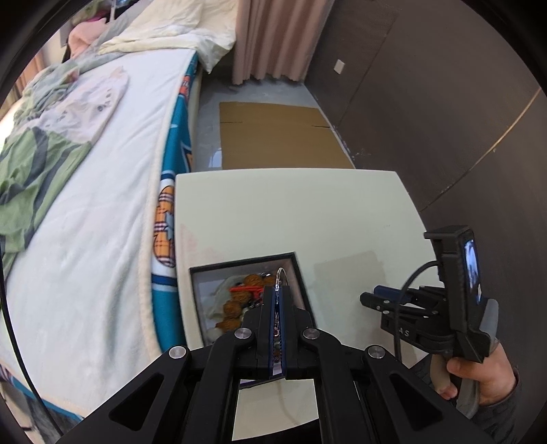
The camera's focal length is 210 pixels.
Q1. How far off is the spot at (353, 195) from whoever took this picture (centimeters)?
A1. Depth: 34.1 centimeters.

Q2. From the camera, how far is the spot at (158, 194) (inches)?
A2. Its depth is about 10.5 inches.

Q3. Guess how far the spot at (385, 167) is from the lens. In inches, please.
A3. 33.1 inches or so.

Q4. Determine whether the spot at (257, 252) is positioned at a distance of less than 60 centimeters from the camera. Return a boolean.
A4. True

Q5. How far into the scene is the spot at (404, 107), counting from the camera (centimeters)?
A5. That's 64.3 centimeters.

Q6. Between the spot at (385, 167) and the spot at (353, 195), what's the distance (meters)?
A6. 0.677 meters or so.

